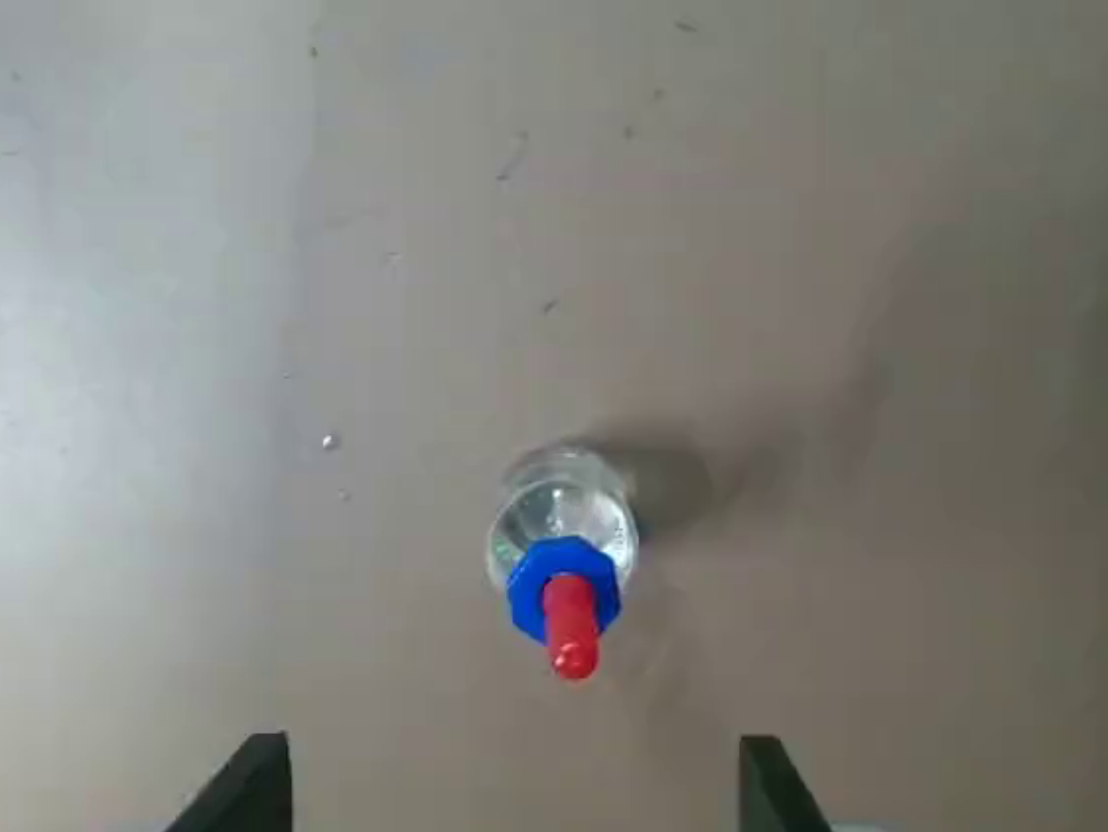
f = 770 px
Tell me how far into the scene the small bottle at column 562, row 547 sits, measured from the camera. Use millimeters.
237 millimeters.
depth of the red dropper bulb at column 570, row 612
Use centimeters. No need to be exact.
22 centimeters.
